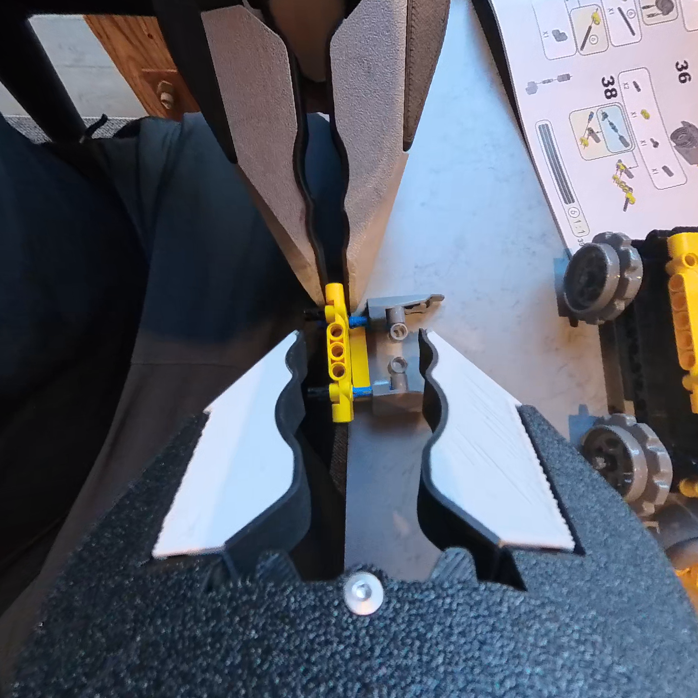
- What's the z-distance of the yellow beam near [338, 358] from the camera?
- 5.5 in
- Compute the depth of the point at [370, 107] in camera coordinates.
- 4.9 in
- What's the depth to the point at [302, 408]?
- 4.3 in
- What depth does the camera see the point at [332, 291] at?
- 5.7 in
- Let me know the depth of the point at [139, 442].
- 9.7 in
